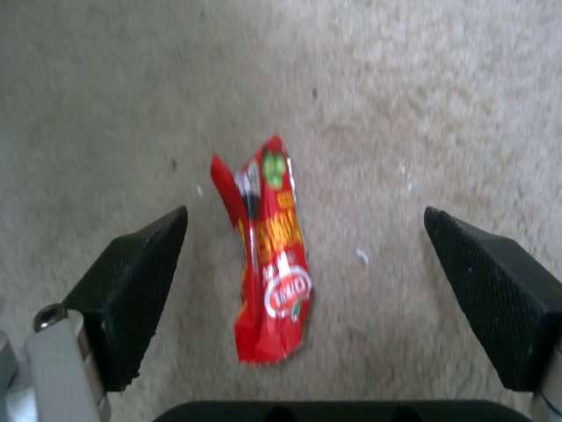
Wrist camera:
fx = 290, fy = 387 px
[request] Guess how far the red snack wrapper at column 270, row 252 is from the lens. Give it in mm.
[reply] 124 mm
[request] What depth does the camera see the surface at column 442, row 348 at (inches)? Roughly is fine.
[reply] 5 in
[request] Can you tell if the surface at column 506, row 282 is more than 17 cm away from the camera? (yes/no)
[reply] no
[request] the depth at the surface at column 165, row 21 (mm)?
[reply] 184 mm
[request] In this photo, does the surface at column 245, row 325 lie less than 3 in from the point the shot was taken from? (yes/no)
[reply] no
